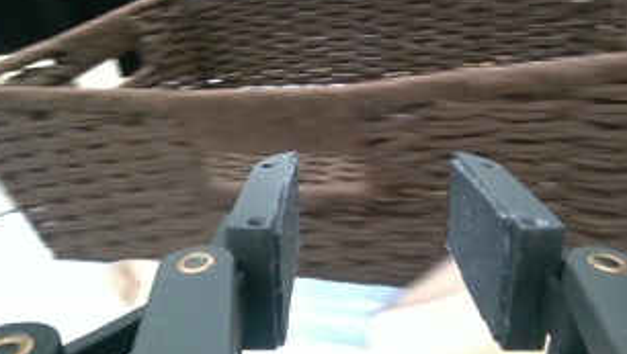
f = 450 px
[request] Estimate how far from the lens the surface at (408,123) is. A rough figure will do. Tell me briefly.
[reply] Depth: 17 cm.
[request] Tell me how far into the scene the surface at (171,211) sits, measured from the camera. A rough figure will do. Tell me briefly.
[reply] The depth is 25 cm.
[request] Determine the distance from the surface at (37,111) to the surface at (408,123). A rough figure will do. Tell me briefly.
[reply] Roughly 18 cm.
[request] How far does the surface at (357,111) lie from the point of view of this shot? A rough figure will do. Tell me briefly.
[reply] That's 17 cm.
[request] What's the camera depth reading for the surface at (37,111)? A rough figure will do. Tell me briefly.
[reply] 22 cm or so.
[request] Can you tell how far the surface at (535,9) is from the camera? A rough figure will do. Tell me briefly.
[reply] 36 cm, roughly.
[request] how far away is the surface at (414,27) from the camera in this shot
A rough figure will do. Tell me briefly.
[reply] 39 cm.
[request] Checking: how far is the surface at (611,125) from my camera right now? A rough figure will do. Tell me briefly.
[reply] Maybe 15 cm.
